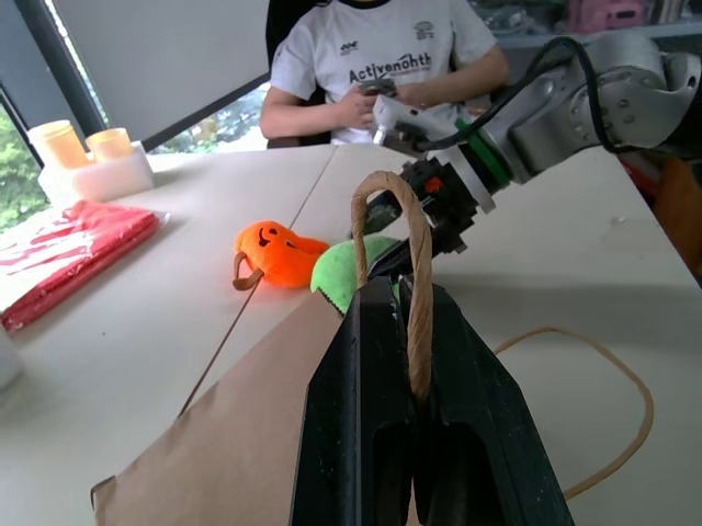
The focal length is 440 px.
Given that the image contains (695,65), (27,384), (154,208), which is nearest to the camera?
(695,65)

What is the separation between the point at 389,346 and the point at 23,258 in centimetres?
56.6

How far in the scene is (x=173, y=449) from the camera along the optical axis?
0.908 ft

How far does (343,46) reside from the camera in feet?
3.360

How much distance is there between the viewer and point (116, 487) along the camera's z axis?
264 millimetres

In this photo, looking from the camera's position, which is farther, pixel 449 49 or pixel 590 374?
pixel 449 49

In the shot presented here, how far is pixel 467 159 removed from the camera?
30.5 centimetres

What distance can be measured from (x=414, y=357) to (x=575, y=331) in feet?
1.004

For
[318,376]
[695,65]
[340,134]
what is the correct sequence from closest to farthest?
[318,376], [695,65], [340,134]

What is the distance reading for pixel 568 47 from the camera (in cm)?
27.3

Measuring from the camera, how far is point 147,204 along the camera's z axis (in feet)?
2.065

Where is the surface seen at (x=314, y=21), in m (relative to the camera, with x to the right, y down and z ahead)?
(-0.081, -0.588, 1.029)

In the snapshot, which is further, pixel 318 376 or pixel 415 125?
pixel 415 125

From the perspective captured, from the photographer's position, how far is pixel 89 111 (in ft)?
2.930

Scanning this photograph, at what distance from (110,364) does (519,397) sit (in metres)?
0.386

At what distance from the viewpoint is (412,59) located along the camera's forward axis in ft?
3.365

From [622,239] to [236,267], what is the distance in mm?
366

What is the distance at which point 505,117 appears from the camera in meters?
0.300

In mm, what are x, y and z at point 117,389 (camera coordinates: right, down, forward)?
(-182, 98, 341)

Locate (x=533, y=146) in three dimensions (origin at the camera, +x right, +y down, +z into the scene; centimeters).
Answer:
(12.7, -8.2, 29.5)

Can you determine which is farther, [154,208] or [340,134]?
[340,134]

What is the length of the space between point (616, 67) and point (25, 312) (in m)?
0.536

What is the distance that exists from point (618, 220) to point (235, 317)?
0.386 metres
